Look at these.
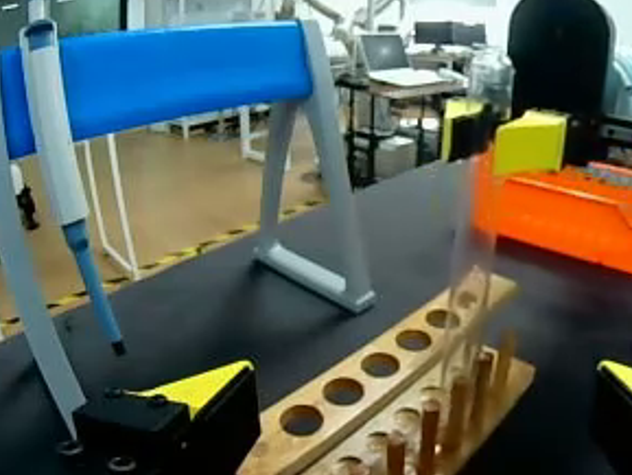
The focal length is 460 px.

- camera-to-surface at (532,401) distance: 31.7 cm
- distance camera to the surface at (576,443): 27.2 cm
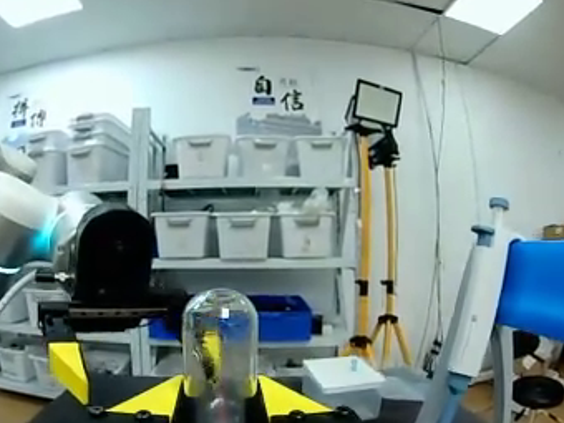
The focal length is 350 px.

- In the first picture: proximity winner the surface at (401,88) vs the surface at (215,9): the surface at (401,88)
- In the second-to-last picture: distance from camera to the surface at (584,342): 37.0 cm
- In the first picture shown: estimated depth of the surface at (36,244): 241.3 cm
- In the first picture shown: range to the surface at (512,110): 27.0 cm
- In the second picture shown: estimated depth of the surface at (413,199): 245.8 cm
